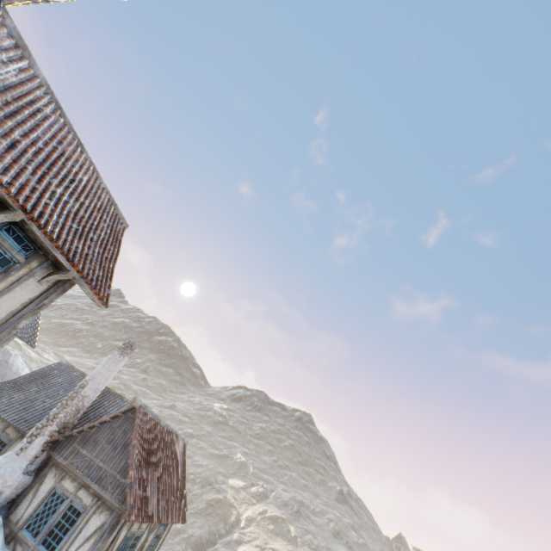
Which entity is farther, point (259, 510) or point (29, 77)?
point (259, 510)

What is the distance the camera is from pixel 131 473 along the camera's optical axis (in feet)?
33.3

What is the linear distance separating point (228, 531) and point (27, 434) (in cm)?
4054

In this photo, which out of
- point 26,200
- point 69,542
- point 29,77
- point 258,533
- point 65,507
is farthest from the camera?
point 258,533

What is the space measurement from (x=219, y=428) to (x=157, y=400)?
18.9 m

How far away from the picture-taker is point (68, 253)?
623cm

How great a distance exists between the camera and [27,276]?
5.94 m

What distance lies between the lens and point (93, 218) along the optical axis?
7895 mm

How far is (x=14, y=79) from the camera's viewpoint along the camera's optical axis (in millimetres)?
5879

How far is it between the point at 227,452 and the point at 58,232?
239 feet

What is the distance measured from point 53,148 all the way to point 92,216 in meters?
1.79

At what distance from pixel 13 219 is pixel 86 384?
9822 mm

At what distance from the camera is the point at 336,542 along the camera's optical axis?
167 ft

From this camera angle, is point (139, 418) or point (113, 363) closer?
point (139, 418)

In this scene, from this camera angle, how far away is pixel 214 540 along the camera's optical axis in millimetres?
36156

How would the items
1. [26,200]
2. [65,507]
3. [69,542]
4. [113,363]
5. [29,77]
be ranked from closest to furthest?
[26,200] < [29,77] < [69,542] < [65,507] < [113,363]

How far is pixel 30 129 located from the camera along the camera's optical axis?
6.09 meters

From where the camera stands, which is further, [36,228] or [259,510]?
[259,510]

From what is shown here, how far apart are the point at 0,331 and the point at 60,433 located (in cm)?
820

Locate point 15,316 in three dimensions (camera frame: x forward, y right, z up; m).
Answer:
(5.91, -5.59, -0.88)

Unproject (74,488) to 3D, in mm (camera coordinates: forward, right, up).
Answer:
(10211, -7451, -7898)

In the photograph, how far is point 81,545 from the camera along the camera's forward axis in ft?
30.1

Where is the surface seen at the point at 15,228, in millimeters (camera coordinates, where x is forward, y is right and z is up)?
(5566, -5245, 948)
